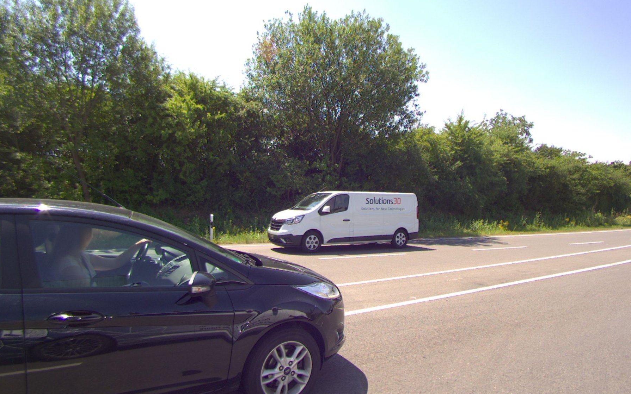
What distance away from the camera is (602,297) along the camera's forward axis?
19.1 ft

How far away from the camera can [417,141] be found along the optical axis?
24186mm

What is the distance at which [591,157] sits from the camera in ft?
130

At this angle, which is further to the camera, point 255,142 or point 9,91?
point 255,142

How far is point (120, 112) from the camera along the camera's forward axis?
52.2ft

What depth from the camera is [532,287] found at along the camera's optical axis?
21.2 ft

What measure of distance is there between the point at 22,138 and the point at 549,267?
22.0 metres

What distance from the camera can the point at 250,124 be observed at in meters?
19.6

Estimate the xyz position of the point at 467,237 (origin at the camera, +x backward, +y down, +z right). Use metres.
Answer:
(-15.99, 1.78, 7.01)

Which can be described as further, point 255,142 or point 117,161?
point 255,142

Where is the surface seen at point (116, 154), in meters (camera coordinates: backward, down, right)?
(-18.27, -2.13, -10.45)

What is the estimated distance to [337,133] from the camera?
70.9 ft

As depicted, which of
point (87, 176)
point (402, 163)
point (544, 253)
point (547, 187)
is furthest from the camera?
point (547, 187)

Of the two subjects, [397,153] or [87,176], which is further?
[397,153]

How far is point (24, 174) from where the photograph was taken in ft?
52.5

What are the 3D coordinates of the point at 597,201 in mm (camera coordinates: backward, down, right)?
(-39365, 514, 31931)

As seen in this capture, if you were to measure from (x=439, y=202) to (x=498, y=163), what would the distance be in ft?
19.3

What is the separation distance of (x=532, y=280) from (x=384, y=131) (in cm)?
1646

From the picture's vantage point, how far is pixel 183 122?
1526 centimetres

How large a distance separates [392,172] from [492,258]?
13046 millimetres

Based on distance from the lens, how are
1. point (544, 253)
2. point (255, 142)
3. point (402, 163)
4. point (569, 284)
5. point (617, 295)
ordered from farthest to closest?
point (402, 163)
point (255, 142)
point (544, 253)
point (569, 284)
point (617, 295)

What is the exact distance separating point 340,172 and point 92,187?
43.3 ft

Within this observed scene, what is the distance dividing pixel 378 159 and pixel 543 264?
1304 centimetres
